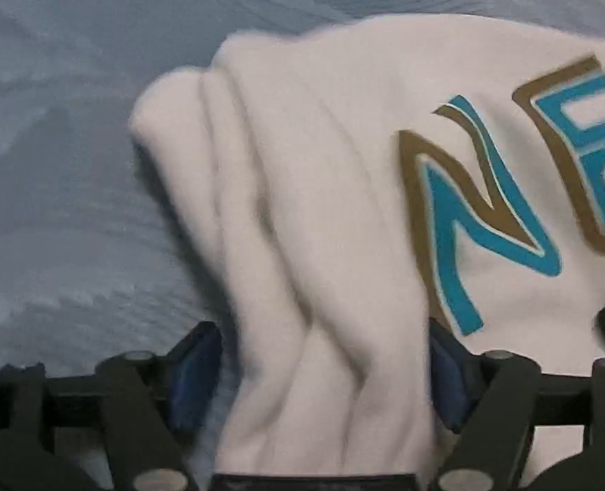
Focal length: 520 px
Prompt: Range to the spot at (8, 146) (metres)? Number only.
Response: 0.18

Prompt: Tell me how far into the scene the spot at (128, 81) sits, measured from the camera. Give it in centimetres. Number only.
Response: 22

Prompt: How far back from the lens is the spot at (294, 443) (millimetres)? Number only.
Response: 122

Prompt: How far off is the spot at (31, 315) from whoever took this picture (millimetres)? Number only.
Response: 151

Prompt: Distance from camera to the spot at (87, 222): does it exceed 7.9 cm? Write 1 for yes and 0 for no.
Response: 1

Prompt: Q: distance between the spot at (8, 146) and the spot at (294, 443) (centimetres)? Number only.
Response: 15

